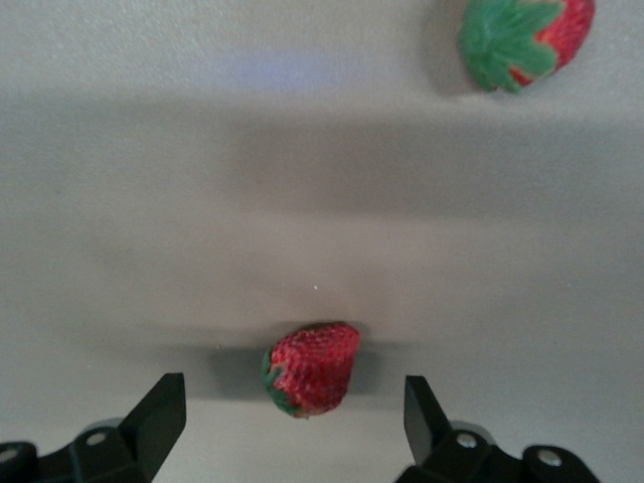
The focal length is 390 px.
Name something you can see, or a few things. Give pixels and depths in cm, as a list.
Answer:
- table (151, 201): 13.7 cm

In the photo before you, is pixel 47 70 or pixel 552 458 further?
pixel 47 70

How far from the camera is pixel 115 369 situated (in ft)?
0.542

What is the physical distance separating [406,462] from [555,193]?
137mm

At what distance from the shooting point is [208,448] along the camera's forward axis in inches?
7.14

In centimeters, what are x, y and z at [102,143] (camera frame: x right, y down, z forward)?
(-7.5, -3.3, 13.0)

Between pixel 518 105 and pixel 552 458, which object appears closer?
pixel 552 458

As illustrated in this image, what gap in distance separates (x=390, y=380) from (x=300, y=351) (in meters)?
0.046

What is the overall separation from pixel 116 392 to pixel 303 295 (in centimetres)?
9.7

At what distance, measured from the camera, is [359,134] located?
0.417 feet

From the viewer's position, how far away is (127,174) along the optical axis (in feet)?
0.439

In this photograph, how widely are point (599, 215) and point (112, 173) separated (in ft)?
0.560

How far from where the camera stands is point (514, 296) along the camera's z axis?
14.8cm

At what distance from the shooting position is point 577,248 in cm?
14.0

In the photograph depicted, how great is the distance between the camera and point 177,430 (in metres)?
0.143

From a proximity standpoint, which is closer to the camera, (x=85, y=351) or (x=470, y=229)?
(x=470, y=229)

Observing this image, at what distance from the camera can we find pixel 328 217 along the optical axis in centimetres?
13.8

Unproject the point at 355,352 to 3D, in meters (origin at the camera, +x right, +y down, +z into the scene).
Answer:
(0.012, 0.043, 0.154)
